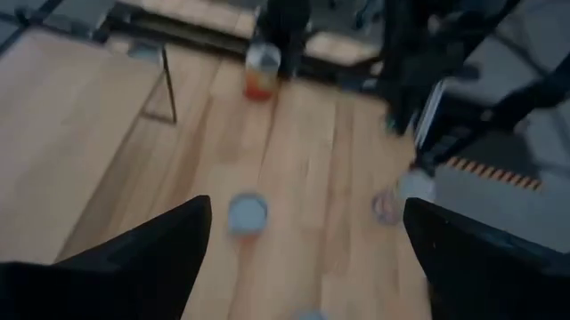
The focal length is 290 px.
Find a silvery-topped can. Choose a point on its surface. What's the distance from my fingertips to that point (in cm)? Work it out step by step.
Where the fingertips would meet: at (313, 212), depth ≈ 11.0 cm
Silvery-topped can: at (247, 214), depth ≈ 45.3 cm
Forward = object depth − fingertip depth = 45.3 − 11.0 = 34.3 cm
Right of the fingertips ≈ -7.2 cm
Down from the fingertips ≈ 6.3 cm
Total distance = √(forward² + right² + down²) = √(34.3² + (-7.2)² + 6.3²) = 35.6 cm
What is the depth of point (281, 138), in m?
0.601
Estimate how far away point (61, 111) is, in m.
0.363
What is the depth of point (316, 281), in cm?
47.6
